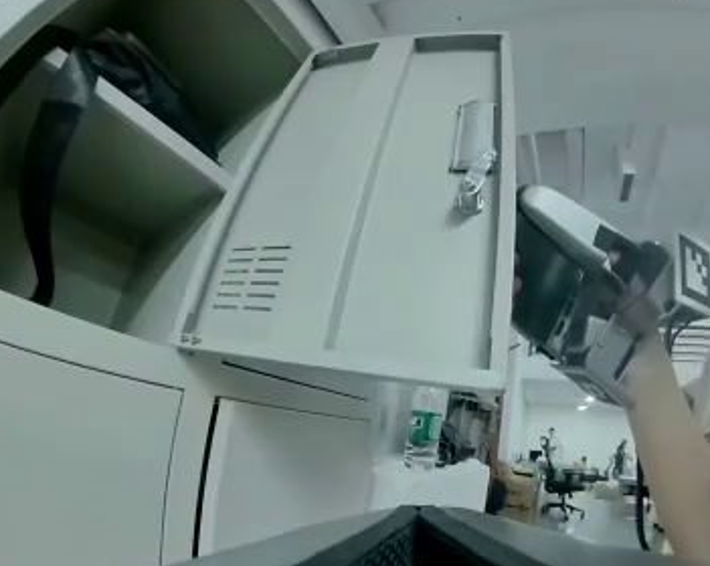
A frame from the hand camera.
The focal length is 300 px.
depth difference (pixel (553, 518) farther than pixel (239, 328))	242.2 cm
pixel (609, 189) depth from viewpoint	366.1 cm
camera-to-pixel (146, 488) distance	19.1 cm
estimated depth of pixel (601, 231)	17.6 cm
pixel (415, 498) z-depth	46.3 cm
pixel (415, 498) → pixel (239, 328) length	46.2 cm
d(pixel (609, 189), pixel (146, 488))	546.2 cm
